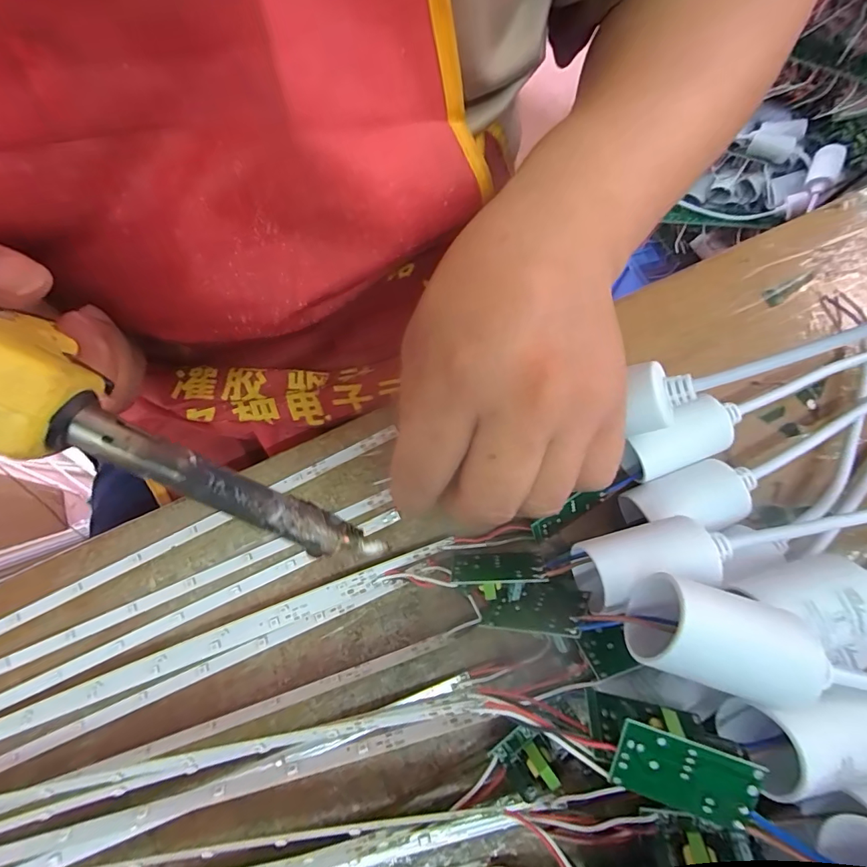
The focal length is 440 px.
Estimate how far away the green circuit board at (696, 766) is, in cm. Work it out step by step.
Edges: (615, 752), (758, 802)
Physical size ≈ 4.2 cm
Size in pixels = √((758 - 615)² + (802 - 752)²) = 151 px
Depth = focal length × physical size / size in pixels = 440 × 4.2 / 151 = 12.2 cm
